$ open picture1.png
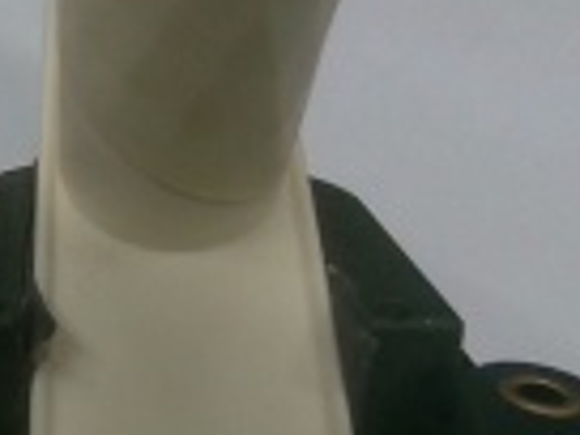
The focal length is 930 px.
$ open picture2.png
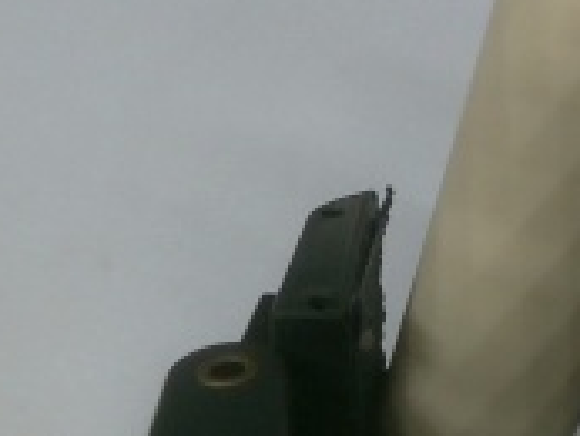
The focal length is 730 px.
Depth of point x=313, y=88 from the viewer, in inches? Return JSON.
{"result_in": 9.7}
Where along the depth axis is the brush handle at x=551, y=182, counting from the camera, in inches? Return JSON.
{"result_in": 2.7}
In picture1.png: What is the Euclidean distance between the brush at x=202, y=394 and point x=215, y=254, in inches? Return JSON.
{"result_in": 0.6}
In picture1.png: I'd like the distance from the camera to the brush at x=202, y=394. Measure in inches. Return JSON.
{"result_in": 3.1}
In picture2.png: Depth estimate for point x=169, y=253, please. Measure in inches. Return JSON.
{"result_in": 8.7}
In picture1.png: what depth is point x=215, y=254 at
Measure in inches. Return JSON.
{"result_in": 3.5}
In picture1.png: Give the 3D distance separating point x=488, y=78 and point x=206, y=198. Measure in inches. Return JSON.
{"result_in": 9.2}
